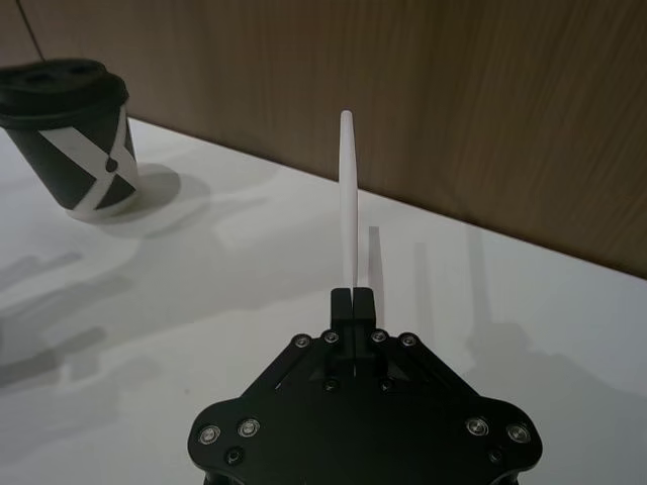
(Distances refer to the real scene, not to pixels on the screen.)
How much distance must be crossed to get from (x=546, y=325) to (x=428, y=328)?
7.9 cm

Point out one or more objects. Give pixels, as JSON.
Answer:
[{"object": "straw", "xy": [349, 202]}]

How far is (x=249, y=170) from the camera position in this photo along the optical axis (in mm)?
383

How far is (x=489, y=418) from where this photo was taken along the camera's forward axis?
109mm

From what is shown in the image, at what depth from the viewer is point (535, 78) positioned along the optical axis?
0.815 ft

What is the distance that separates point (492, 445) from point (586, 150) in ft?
0.754

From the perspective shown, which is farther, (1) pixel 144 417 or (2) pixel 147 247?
(2) pixel 147 247

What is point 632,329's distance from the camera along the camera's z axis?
254 mm

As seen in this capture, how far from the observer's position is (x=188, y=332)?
0.246 m

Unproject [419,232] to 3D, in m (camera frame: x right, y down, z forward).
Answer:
(0.075, -0.007, 0.320)

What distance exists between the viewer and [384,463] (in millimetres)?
98

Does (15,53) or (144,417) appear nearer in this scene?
(144,417)

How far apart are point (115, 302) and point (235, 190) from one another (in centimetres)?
14.3

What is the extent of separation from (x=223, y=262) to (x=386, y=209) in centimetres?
14.3

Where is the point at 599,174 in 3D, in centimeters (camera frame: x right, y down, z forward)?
(18.2, -4.5, 26.1)

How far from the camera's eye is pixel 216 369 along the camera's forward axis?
0.752ft

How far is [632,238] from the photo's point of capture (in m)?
0.273

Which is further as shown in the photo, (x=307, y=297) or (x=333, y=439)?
(x=307, y=297)
